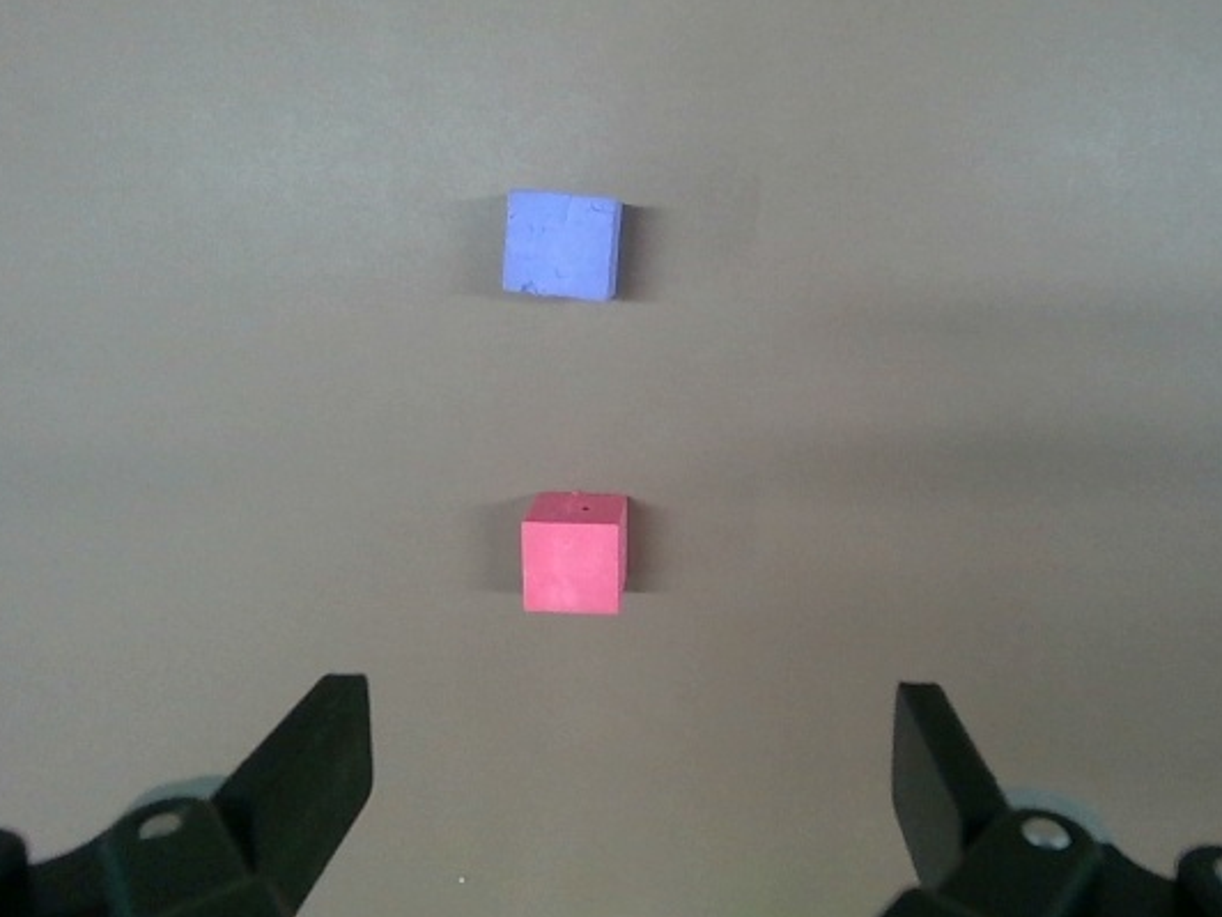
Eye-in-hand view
**Would a 8.6 cm slot accommodate the pinkish-red block near (573,541) widthwise? Answer in JSON.**
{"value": true}

**How wide is the purple-blue block near (561,247) where the fingers would close on it? [cm] Answer in JSON.**
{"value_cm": 6.6}

